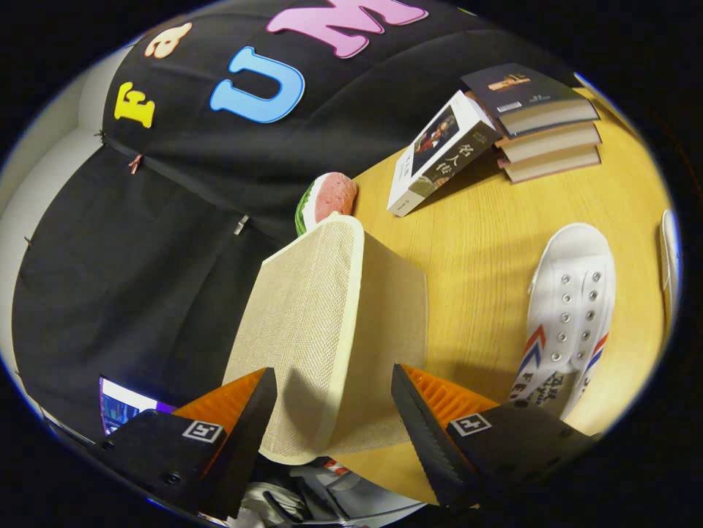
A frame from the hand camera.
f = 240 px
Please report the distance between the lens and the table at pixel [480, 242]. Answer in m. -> 0.289 m
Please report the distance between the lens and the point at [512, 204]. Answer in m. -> 0.266 m
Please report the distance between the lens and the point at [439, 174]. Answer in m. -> 0.325 m
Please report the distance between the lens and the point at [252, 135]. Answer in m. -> 0.687 m
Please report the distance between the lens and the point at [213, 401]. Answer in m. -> 0.086 m
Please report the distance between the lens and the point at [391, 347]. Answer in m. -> 0.217 m
